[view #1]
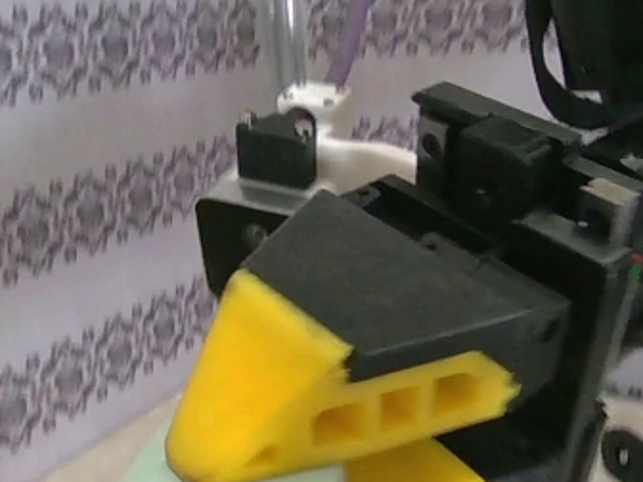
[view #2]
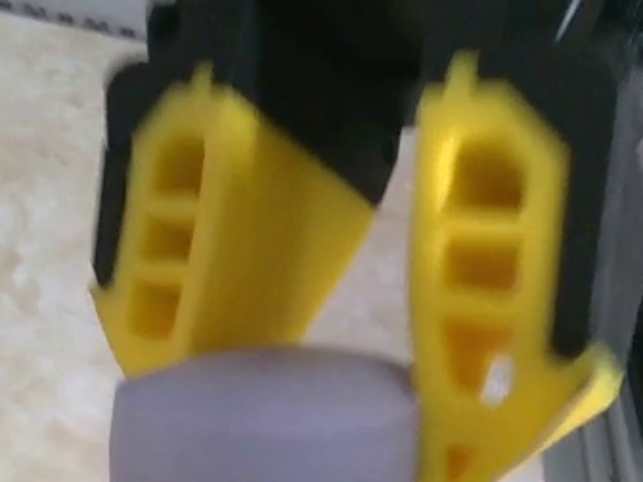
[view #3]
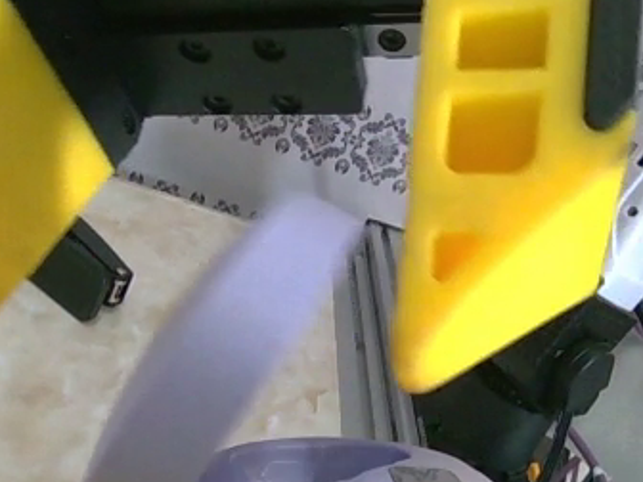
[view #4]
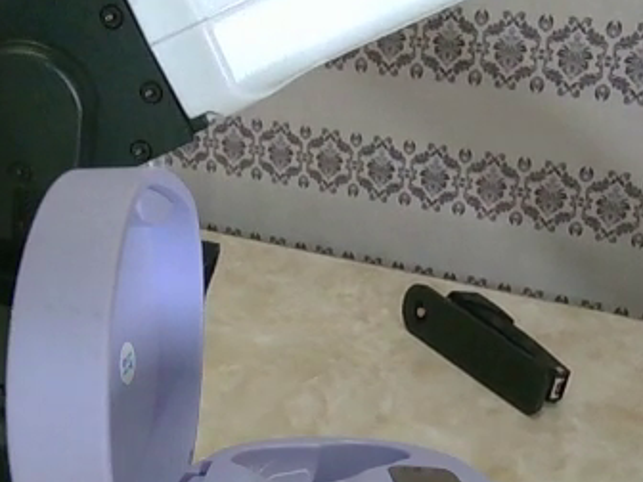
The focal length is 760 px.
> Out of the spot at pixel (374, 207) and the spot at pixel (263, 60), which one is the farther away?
the spot at pixel (374, 207)
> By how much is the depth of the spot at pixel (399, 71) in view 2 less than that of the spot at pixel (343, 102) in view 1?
3.6 in
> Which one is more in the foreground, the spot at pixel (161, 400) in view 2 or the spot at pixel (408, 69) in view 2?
the spot at pixel (161, 400) in view 2
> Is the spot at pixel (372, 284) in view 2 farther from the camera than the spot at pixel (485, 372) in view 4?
no
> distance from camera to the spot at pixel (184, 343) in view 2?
~4.8 in
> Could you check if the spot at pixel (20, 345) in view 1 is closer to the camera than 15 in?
no
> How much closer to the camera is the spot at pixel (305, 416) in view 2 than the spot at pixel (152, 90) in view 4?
5.4 in
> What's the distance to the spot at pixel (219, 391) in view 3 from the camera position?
~2.5 in
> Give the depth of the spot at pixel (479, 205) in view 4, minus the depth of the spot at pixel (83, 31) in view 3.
24.5 in
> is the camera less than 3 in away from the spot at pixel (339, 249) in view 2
no
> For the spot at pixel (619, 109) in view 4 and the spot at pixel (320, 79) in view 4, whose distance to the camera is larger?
the spot at pixel (320, 79) in view 4
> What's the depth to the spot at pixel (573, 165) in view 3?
~3.4 in
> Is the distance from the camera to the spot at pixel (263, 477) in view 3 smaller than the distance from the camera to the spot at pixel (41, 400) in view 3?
yes
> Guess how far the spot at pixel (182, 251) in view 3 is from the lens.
~22.4 in
